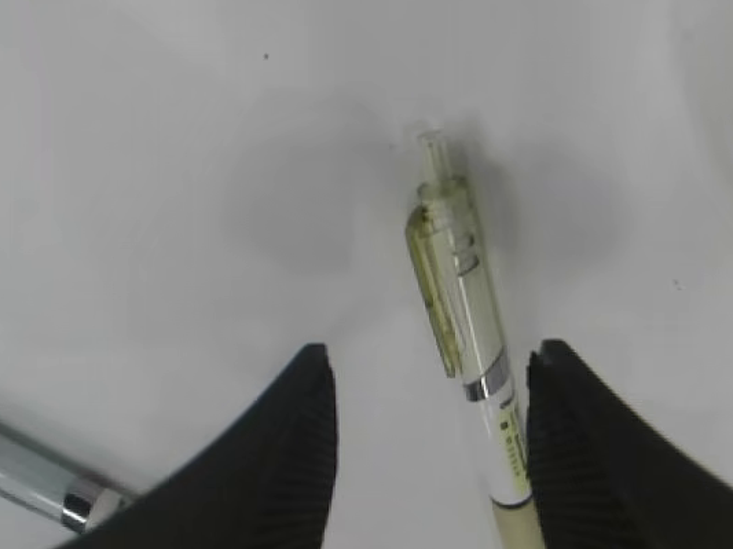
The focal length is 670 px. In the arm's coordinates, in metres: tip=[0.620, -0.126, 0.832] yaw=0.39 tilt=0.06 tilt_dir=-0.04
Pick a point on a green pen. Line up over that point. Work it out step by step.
Green pen: pixel (464, 295)
Spot straight below the gripper: (419, 280)
Offset right in the picture ≈ 0.010 m
Offset up in the picture ≈ -0.003 m
Picture right, in the arm's axes = (cos(yaw), sin(yaw)) = (cos(0.39), sin(0.39)) = (0.925, 0.380)
Picture up, in the arm's axes = (-sin(yaw), cos(yaw)) = (-0.380, 0.925)
Move = offset right · picture right + offset up · picture up = 0.010 · (0.925, 0.380) + (-0.003) · (-0.380, 0.925) = (0.010, 0.001) m
Goal = tip + move = (0.620, -0.126) + (0.010, 0.001) = (0.630, -0.125) m
Distance to move = √(0.010² + 0.001²) = 0.010 m
Already lined up (within 0.02 m)? 0.010 < 0.02, so yes
